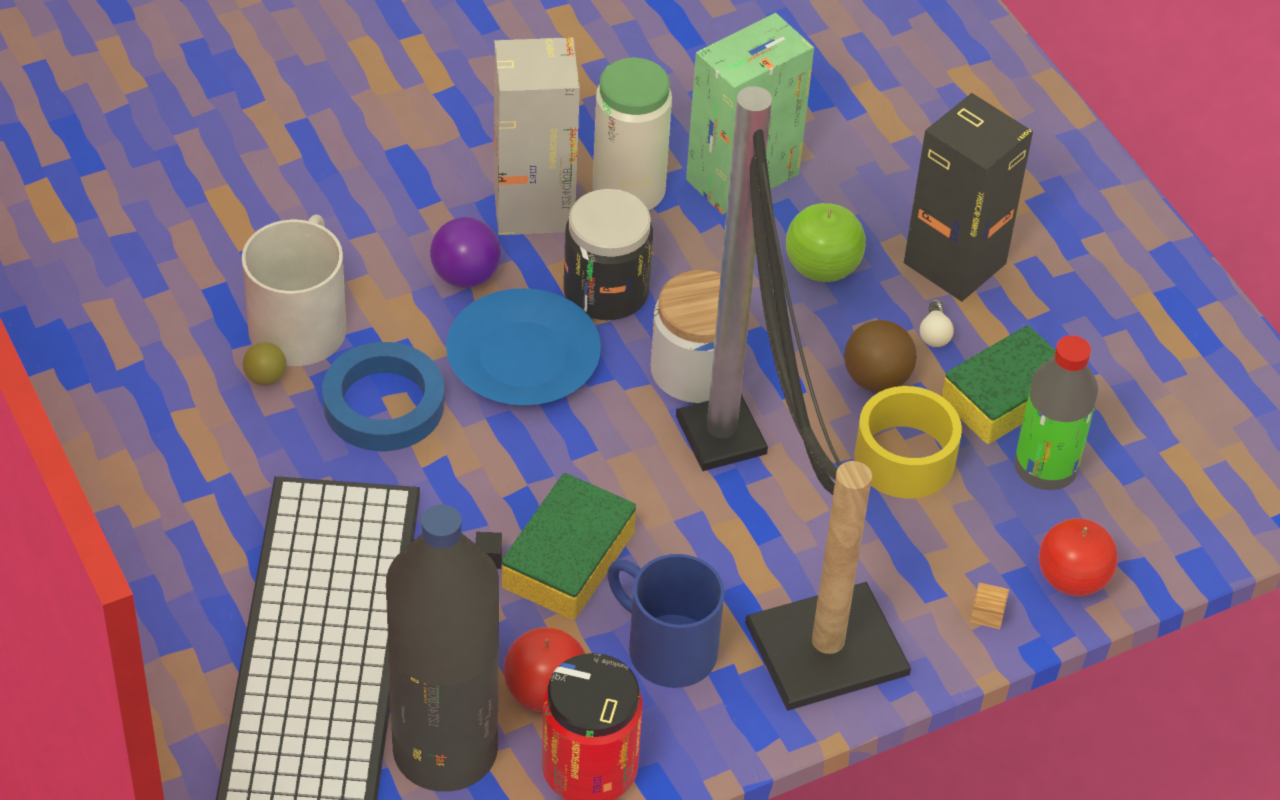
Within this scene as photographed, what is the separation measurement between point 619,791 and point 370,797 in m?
0.20

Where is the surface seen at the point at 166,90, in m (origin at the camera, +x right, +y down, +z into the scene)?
(-0.473, -0.309, 2.946)

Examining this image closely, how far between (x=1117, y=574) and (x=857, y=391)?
30.1cm

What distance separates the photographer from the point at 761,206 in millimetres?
2397

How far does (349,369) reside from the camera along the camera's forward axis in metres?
2.69

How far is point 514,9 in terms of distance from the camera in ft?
9.98

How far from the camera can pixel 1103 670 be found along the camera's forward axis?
11.147 ft

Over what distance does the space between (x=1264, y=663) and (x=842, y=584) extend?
1127mm

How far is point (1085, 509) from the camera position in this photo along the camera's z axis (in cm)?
265.2

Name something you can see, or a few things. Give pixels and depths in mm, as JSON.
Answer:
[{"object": "jar", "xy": [632, 129], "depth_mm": 2767}]

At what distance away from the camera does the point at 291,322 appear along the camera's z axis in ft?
8.78

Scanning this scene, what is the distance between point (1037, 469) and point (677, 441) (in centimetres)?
32.6

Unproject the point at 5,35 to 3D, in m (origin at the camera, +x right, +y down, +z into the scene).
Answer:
(-0.643, -0.369, 2.987)

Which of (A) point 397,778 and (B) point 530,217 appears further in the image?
(B) point 530,217

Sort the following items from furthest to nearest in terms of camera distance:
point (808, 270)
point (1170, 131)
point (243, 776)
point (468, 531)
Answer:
point (1170, 131) → point (808, 270) → point (468, 531) → point (243, 776)

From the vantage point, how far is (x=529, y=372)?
8.935 feet

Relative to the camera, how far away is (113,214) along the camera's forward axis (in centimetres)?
283.5

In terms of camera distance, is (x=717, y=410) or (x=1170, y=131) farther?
(x=1170, y=131)
